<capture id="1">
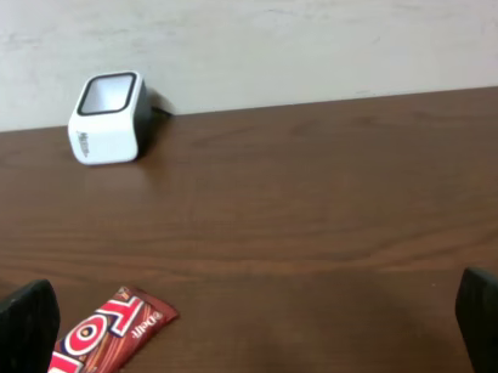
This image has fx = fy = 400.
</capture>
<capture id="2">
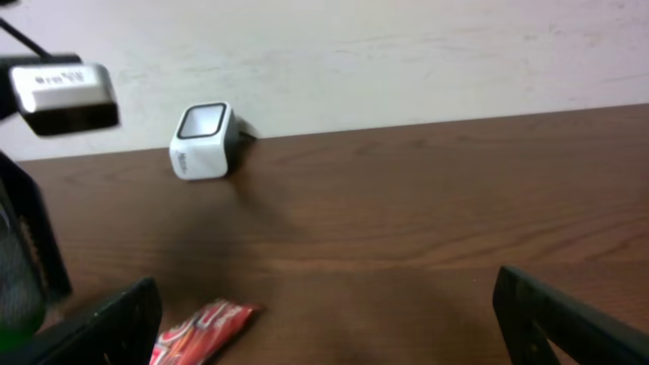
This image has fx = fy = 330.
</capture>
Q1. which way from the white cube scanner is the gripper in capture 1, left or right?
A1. Right.

